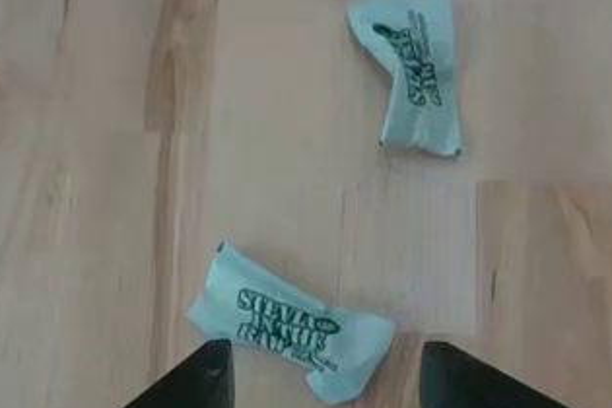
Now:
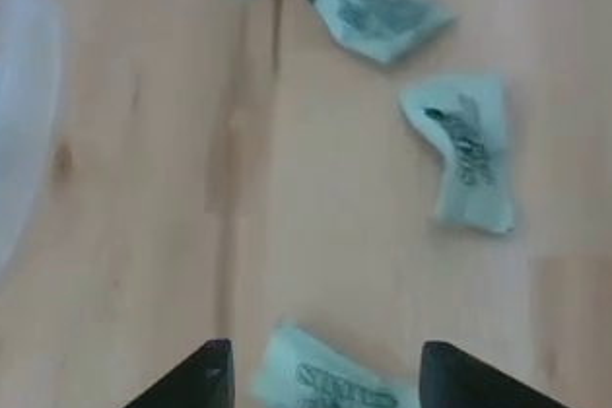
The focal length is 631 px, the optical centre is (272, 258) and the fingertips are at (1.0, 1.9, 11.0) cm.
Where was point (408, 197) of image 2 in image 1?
[354, 117]
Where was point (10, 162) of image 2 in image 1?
out of view
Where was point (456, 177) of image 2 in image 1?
[404, 96]
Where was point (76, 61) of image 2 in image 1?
out of view
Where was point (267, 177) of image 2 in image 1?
[208, 96]
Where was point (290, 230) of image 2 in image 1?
[232, 151]
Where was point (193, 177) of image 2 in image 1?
[130, 95]
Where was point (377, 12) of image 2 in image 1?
out of view
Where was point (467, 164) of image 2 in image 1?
[416, 83]
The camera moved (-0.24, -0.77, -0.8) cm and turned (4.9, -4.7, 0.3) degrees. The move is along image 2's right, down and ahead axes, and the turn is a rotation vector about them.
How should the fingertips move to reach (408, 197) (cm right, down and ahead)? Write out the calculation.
Match in image 1: (354, 117)
Lens distortion: small
With the camera's turn undone = (354, 117) rotated by (-4.9, 4.7, -0.3) degrees = (405, 171)
Shift in y = 171 - 197 = -26 px
Pixels from centre = 171 - 258 = -87 px
Depth = (focal length * move down - pixels from centre * move ahead) / shift = (631 * (-0.77) - (-87) * (-0.8)) / (-26) = (-485.87 - 69.6) / (-26) = -555.47 / (-26) = 21.4 cm
Right of the camera = (x - centre x) * depth / focal length = (408 - 272) * 21.4 / 631 = 4.6 cm
Down from the camera = (y - centre y) * depth / focal length = (197 - 258) * 21.4 / 631 = -2.1 cm
Offset = (right, down, depth) - fingertips = (4.6, -2.1, 21.4) - (1.0, 1.9, 11.0) = (3.6, -4.0, 10.4) cm
Between the fingers? no
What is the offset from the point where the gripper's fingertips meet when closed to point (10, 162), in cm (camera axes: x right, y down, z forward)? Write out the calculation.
Match in image 1: out of view, so can't triangulate
Depth ≈ 25.5 cm
Right of the camera = (x - centre x) * depth / focal length = (10 - 272) * 25.5 / 631 = -10.6 cm
Down from the camera = (y - centre y) * depth / focal length = (162 - 258) * 25.5 / 631 = -3.9 cm
Offset = (right, down, depth) - fingertips = (-10.6, -3.9, 25.5) - (1.0, 1.9, 11.0) = (-11.6, -5.8, 14.5) cm
Between the fingers? no
